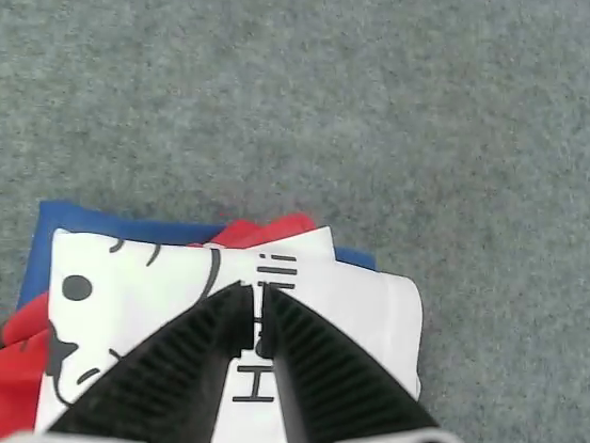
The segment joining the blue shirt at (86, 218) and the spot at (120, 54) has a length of 10 centimetres.
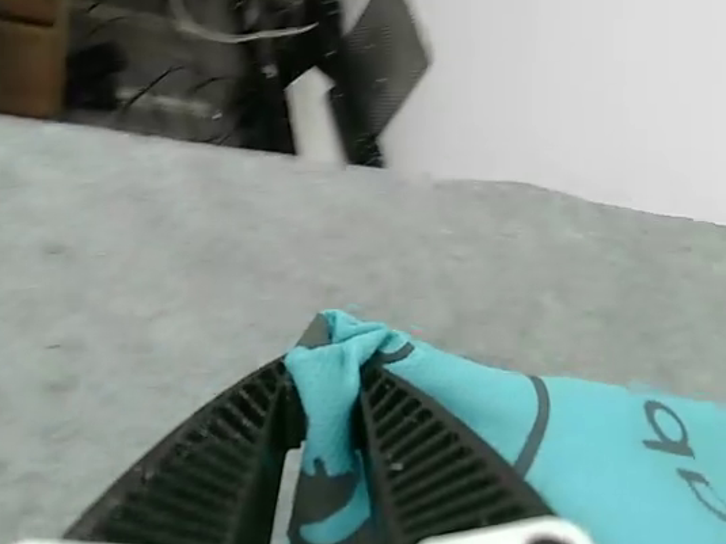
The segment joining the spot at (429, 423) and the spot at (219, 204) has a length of 25 centimetres.
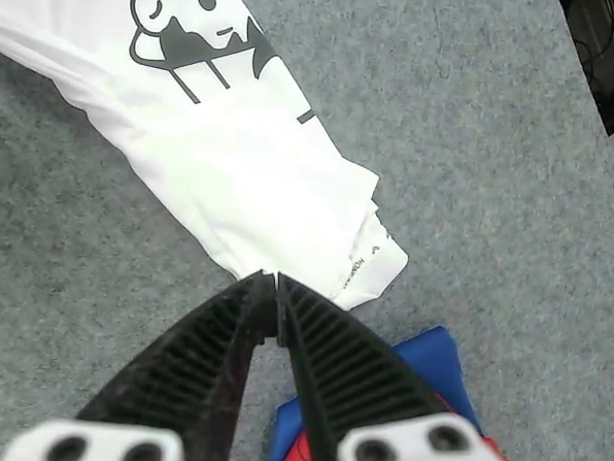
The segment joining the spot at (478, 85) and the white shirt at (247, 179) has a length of 18 centimetres.
